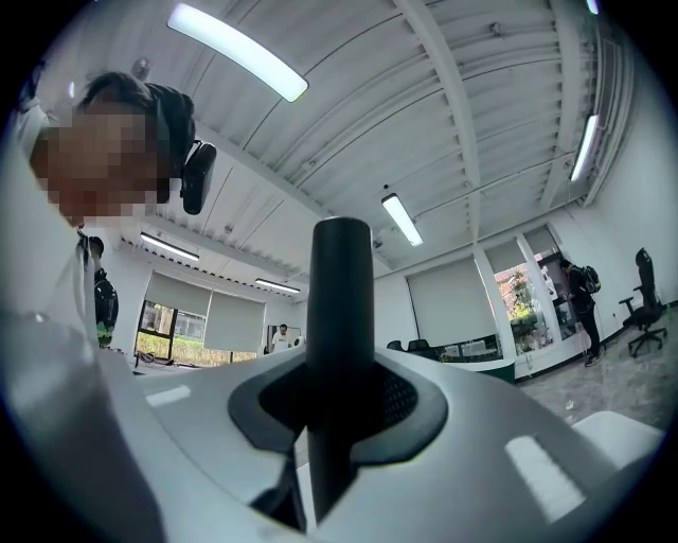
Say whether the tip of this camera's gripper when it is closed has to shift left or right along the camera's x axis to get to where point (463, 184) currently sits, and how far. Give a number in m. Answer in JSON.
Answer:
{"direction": "right", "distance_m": 1.602}

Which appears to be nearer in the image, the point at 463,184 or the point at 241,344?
the point at 463,184

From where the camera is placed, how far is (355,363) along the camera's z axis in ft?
0.225

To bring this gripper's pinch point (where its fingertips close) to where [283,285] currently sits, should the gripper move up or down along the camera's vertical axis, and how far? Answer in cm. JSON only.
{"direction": "down", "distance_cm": 34.8}

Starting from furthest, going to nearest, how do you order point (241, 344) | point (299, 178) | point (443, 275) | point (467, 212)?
point (241, 344), point (443, 275), point (467, 212), point (299, 178)

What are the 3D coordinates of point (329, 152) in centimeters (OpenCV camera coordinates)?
(-11.9, -113.5, 135.4)

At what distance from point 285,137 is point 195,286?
4418 millimetres

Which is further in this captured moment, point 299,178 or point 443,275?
point 443,275

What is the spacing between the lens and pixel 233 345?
3692 mm

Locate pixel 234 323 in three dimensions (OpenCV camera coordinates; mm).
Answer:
(-3060, 1581, 3906)

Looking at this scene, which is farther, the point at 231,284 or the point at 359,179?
the point at 231,284

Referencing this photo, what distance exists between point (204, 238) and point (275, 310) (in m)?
3.247

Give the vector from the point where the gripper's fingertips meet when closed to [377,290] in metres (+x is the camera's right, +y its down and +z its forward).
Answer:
(0.859, 0.465, 3.646)

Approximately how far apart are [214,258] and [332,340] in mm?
3999

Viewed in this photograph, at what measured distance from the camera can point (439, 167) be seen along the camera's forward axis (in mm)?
1479

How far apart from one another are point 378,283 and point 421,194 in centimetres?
235.8

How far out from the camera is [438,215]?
2.218m

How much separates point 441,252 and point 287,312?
4794mm

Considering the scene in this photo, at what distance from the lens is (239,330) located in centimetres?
395.8

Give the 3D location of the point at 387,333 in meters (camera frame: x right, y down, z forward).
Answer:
(0.983, 1.421, 3.272)

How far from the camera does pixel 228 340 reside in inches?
142.88

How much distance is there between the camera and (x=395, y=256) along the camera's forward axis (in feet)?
10.750

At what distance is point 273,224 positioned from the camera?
222.2 cm

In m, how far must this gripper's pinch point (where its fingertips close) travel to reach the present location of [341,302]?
0.052

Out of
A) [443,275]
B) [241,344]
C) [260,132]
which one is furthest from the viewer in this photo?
[241,344]

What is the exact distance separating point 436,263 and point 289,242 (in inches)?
116.44

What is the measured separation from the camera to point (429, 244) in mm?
2952
